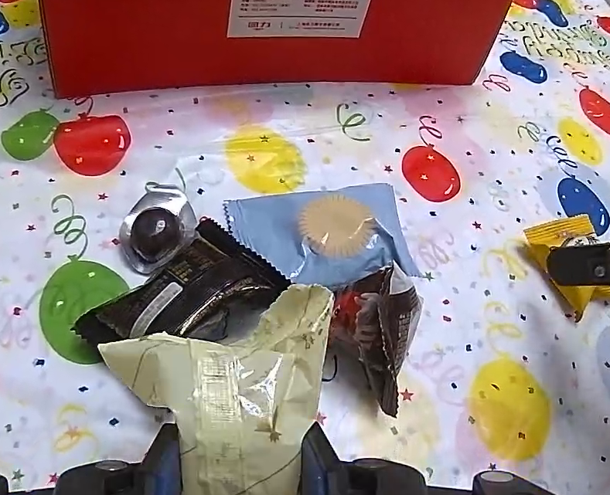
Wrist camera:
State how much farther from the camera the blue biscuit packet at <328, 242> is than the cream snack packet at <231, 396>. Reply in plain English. About 13.2cm further away.
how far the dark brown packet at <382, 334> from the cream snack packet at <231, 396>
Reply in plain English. It comes to 9.7cm.
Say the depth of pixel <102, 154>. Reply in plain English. I'd say 29.3cm.
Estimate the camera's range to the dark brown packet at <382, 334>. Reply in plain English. Close to 22.2cm.
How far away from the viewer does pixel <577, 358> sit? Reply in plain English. 27.7cm.
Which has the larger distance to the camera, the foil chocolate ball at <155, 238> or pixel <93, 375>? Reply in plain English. The foil chocolate ball at <155, 238> is farther.
